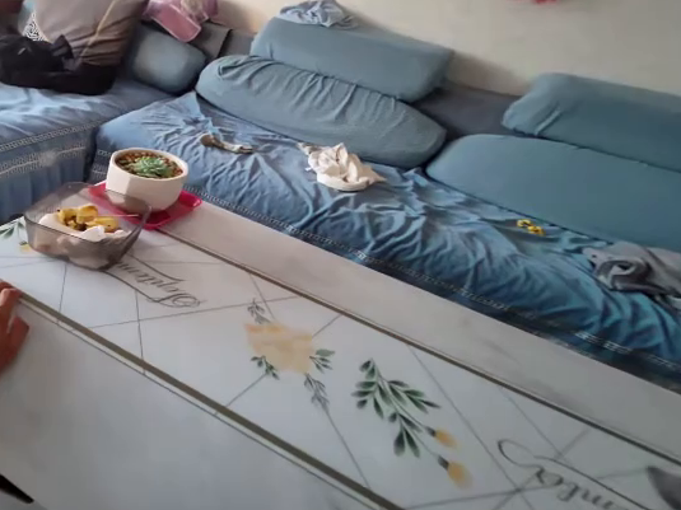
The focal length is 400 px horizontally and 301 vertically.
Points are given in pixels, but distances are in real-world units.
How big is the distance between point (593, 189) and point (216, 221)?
1328 millimetres

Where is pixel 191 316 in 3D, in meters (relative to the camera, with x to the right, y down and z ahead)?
(-0.187, 0.113, 0.522)

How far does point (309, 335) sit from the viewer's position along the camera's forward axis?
1.967ft

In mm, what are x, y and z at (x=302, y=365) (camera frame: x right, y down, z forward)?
(-51, 183, 553)

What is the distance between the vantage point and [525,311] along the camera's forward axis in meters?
1.214

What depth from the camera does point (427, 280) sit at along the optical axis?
1.186 m

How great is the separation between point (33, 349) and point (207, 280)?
26.9cm

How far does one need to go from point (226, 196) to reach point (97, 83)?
70.6 centimetres

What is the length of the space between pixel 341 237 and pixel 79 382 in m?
0.815

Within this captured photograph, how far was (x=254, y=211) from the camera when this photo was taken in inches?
41.84

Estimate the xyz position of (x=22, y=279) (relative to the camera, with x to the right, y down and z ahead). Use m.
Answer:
(-0.389, 0.054, 0.417)

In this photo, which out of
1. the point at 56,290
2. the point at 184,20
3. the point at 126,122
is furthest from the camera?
the point at 184,20

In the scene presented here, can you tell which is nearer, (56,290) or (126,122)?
(56,290)

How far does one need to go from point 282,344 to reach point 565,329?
0.877 m

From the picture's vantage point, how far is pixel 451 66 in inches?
58.90

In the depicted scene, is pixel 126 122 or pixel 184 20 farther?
pixel 184 20

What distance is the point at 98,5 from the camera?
3.433 ft

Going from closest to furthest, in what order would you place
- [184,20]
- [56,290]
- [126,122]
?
[56,290]
[126,122]
[184,20]

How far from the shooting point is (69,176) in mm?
944

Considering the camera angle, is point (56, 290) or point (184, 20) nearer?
point (56, 290)

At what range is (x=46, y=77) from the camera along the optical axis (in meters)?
0.938

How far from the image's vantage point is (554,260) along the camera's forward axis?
4.412ft

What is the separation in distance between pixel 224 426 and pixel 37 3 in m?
1.905
